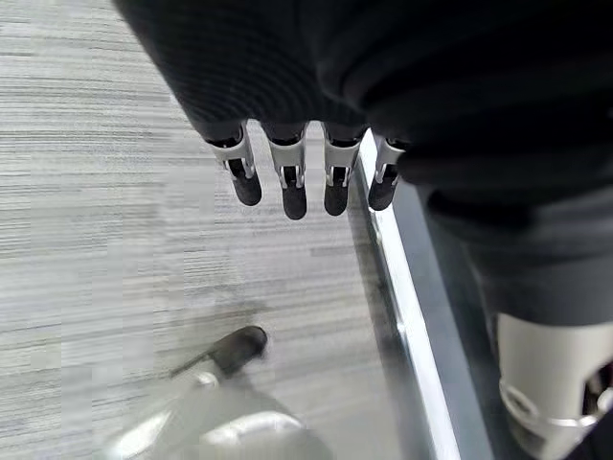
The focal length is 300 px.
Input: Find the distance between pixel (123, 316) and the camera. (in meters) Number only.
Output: 0.493
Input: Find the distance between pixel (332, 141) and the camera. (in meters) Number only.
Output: 0.139
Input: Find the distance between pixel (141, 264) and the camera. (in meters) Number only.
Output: 0.516
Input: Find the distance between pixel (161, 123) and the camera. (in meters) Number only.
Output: 0.576
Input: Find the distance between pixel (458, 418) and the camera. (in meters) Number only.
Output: 0.408
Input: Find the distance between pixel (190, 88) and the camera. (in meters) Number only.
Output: 0.073
